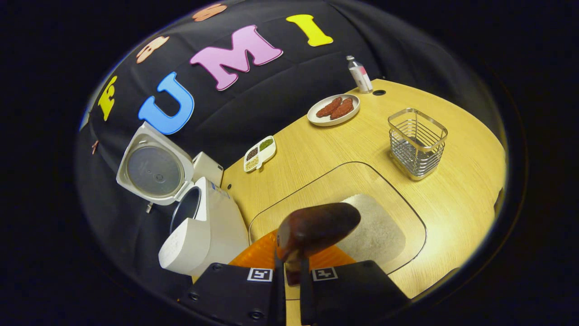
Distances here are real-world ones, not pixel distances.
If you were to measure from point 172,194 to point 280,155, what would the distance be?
0.41 metres

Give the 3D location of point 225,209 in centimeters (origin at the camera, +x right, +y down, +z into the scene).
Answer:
(-14.8, 11.2, 29.8)

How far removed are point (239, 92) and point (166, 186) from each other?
527 mm

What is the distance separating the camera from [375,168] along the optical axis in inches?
10.73

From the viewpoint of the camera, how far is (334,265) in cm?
7.3

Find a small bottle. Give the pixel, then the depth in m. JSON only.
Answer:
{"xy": [359, 74], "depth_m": 0.391}

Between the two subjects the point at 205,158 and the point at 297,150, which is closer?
the point at 297,150

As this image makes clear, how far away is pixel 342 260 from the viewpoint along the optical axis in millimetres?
78

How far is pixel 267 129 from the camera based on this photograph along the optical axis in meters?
0.70

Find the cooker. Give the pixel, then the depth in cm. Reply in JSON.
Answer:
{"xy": [203, 235], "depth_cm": 18.2}

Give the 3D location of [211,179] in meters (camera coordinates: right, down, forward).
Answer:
(-0.338, 0.063, 0.551)

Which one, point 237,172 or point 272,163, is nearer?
point 272,163

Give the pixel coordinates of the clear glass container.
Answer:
(409, 215)

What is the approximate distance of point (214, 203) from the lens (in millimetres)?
276

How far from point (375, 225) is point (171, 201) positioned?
1.904ft

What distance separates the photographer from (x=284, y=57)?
19.21 inches

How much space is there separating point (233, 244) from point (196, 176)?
38.6cm

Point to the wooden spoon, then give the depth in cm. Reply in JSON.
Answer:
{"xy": [316, 226], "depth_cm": 6.8}

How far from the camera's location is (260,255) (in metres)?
0.09

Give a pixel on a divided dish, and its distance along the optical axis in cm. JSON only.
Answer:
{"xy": [259, 152], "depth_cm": 55.8}

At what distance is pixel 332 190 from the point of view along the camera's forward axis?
0.30m

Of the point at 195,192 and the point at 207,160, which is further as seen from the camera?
the point at 207,160
